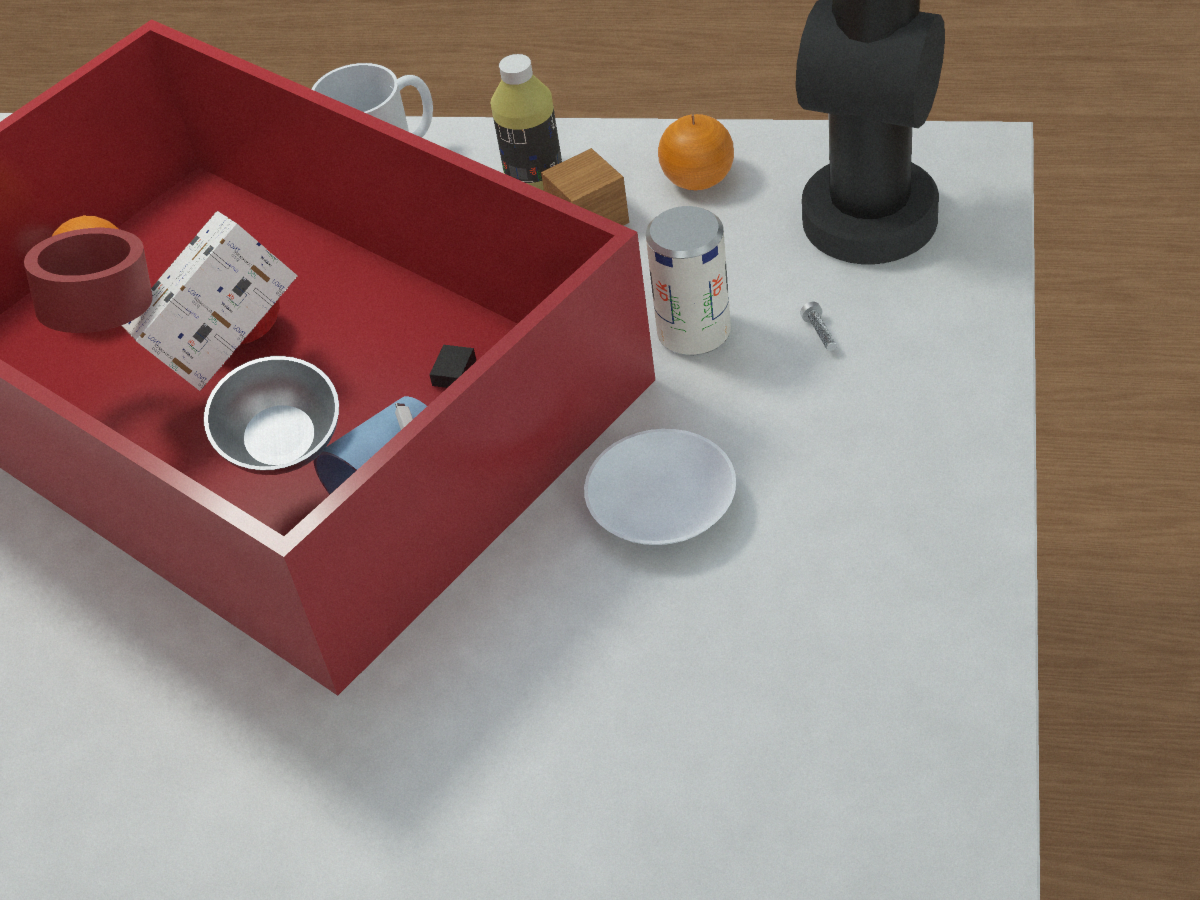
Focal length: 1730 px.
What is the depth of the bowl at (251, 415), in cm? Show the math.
Actual size ≈ 10.5 cm
Edge pixels: (204, 415), (337, 415)
Size in the image = 337 - 204 = 133 px
Distance = focal length * actual size / size in the image = 1730 * 10.5 / 133 = 136.6 cm
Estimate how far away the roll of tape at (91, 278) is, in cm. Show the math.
Actual size ≈ 9.5 cm
Edge pixels: (31, 291), (147, 268)
Size in the image = sqrt((147 - 31)^2 + (291 - 268)^2) = 118 px
Distance = focal length * actual size / size in the image = 1730 * 9.5 / 118 = 139.3 cm
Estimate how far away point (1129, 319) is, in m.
2.522
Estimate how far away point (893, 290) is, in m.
1.555
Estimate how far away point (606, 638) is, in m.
1.331
